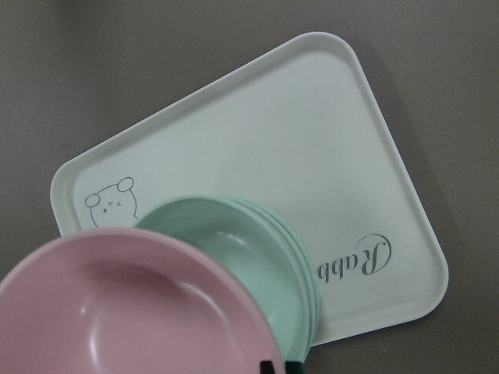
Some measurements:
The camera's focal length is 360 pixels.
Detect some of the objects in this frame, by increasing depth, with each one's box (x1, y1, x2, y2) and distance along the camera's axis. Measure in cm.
- white tray: [51, 33, 448, 344]; 28.4 cm
- mint green bowl: [136, 196, 311, 362]; 28.4 cm

